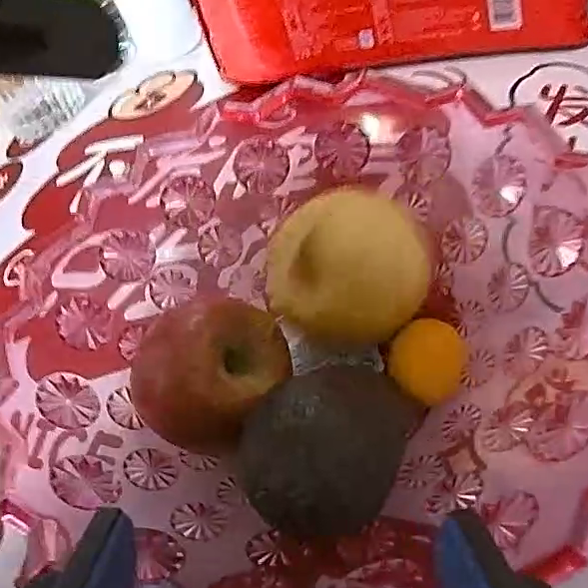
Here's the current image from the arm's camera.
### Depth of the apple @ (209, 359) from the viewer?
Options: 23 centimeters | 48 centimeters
23 centimeters

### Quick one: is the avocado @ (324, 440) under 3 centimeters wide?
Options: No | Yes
No

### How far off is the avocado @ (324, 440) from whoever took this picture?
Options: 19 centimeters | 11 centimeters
19 centimeters

